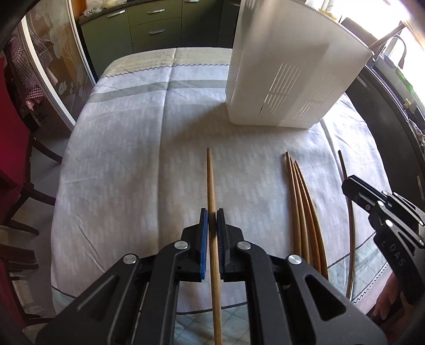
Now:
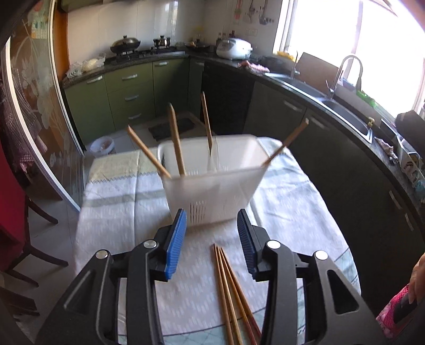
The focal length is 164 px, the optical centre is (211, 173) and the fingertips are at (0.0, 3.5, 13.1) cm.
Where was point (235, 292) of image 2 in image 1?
[312, 233]
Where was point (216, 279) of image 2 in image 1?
[290, 210]
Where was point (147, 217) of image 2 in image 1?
[185, 106]
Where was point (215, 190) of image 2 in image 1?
[317, 57]
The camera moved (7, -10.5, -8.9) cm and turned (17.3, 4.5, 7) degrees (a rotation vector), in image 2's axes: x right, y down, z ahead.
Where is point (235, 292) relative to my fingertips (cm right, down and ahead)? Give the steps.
In image 1: (312, 233)
Lens distortion: too large to triangulate
Depth by eye ≈ 21.9 cm
Right of the camera ≈ 4.0 cm
Down from the camera ≈ 19.8 cm
From the fingertips = (right, down, depth) - fingertips = (4.0, 19.8, 21.9) - (0.0, 3.5, 13.1) = (4.0, 16.3, 8.8) cm
Would closing now pinch that exact spot? no
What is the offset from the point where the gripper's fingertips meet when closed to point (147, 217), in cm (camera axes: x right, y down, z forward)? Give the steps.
In image 1: (185, 106)
Lens distortion: too large to triangulate
Depth by eye ≈ 30.0 cm
Right of the camera ≈ -12.7 cm
Down from the camera ≈ 8.6 cm
From the fingertips = (right, down, depth) - fingertips = (-12.7, 8.6, 30.0) - (0.0, 3.5, 13.1) = (-12.7, 5.1, 16.9) cm
Would closing now pinch that exact spot? no
